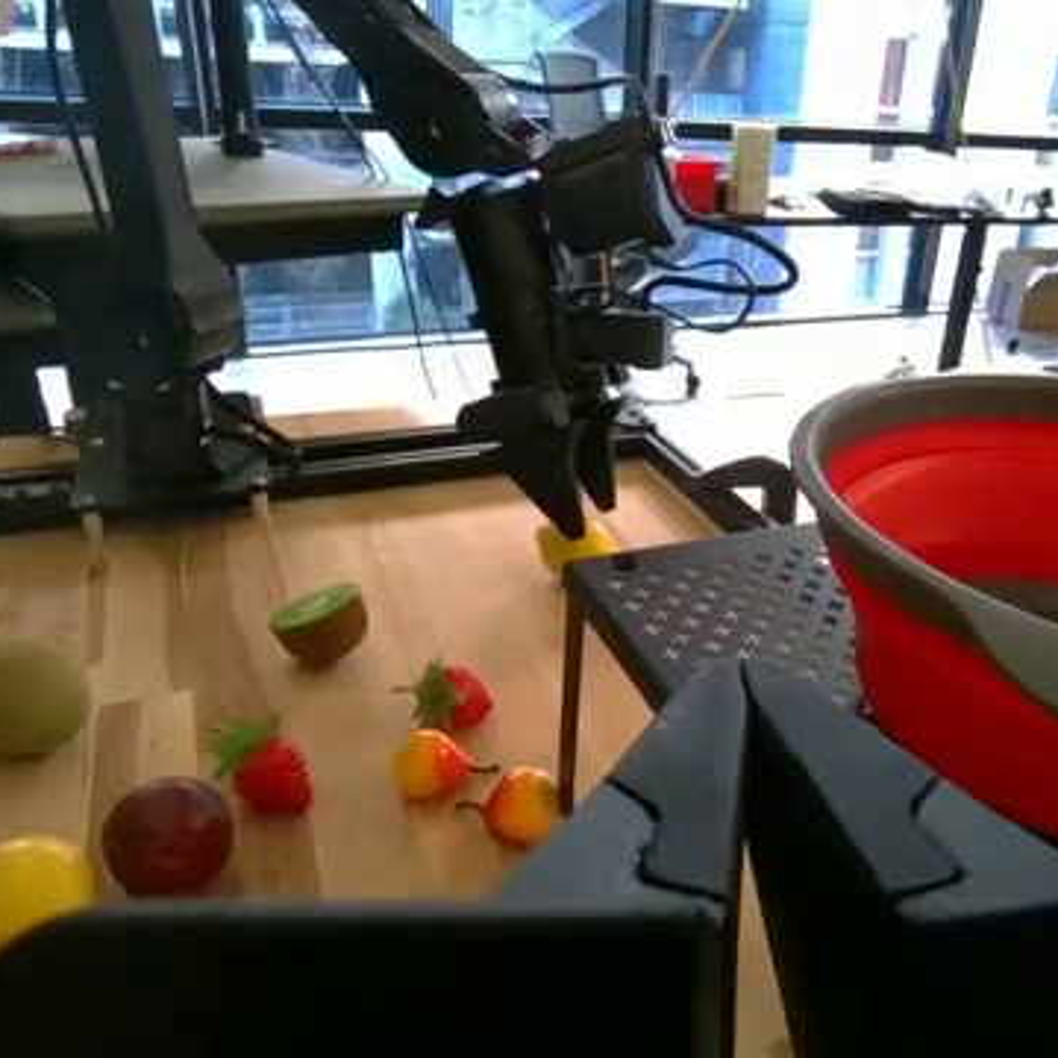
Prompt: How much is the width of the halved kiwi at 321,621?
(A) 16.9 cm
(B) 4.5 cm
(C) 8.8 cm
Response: (B) 4.5 cm

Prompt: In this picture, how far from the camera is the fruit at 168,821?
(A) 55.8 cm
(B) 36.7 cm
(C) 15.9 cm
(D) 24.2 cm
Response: (B) 36.7 cm

